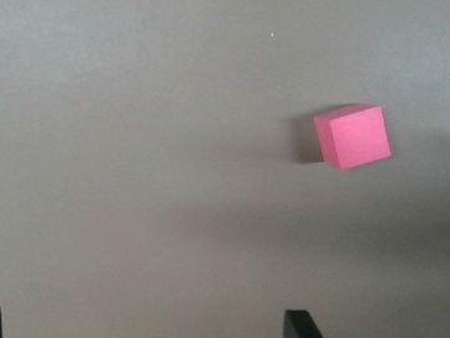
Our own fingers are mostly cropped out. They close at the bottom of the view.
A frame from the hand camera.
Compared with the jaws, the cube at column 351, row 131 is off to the right.
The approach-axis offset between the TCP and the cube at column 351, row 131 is 0.380 m.
